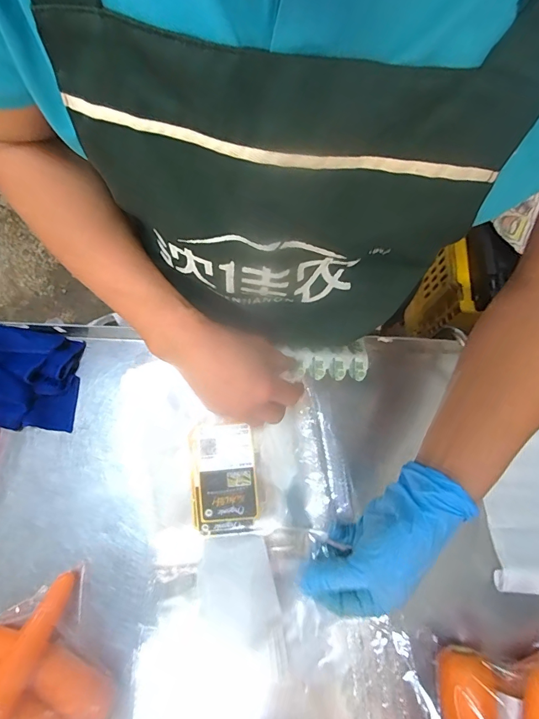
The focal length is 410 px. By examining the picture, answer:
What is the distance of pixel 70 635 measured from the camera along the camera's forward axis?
1.359 ft

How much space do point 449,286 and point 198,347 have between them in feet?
1.39

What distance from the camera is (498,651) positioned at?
437 mm

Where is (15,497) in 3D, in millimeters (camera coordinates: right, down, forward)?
(-292, 157, 452)

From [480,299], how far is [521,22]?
42.8 centimetres

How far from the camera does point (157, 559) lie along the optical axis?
0.42m

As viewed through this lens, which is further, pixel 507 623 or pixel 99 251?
pixel 507 623

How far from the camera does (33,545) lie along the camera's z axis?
1.449 feet

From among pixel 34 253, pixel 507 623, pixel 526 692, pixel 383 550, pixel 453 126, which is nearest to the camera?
pixel 453 126

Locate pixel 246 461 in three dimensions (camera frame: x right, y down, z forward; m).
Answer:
(-0.026, 0.106, 0.431)

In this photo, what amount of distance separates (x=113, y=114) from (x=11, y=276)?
1.45m

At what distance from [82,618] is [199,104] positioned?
18.88 inches

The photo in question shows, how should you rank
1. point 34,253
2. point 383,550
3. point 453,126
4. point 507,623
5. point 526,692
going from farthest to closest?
point 34,253 → point 507,623 → point 526,692 → point 383,550 → point 453,126

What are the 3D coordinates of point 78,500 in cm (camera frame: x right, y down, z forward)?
(-21.6, 15.8, 45.0)

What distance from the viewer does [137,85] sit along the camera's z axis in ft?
0.62

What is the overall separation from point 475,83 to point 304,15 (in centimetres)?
8.0

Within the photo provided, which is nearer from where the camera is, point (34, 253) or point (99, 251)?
point (99, 251)

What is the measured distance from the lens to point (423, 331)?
69.5 centimetres

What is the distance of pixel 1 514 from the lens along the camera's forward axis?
0.45 metres

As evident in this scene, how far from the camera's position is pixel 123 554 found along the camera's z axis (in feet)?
1.40

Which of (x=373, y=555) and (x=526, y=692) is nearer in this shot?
(x=373, y=555)

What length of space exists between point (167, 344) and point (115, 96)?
179 millimetres

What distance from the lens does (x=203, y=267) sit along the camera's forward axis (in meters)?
0.30
